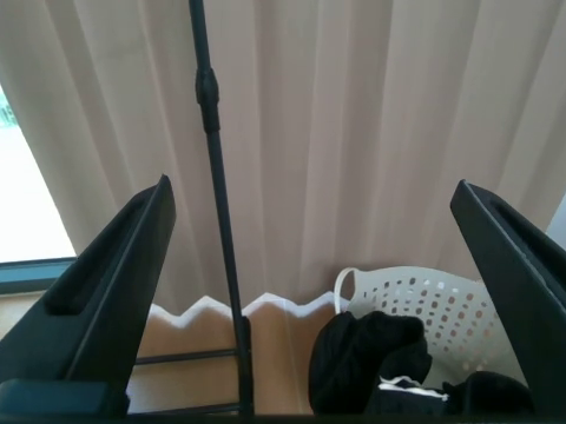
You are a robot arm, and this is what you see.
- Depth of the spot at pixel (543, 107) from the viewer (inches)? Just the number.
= 38
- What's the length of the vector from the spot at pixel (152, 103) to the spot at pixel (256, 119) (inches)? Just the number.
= 10
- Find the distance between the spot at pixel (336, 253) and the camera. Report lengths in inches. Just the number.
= 47
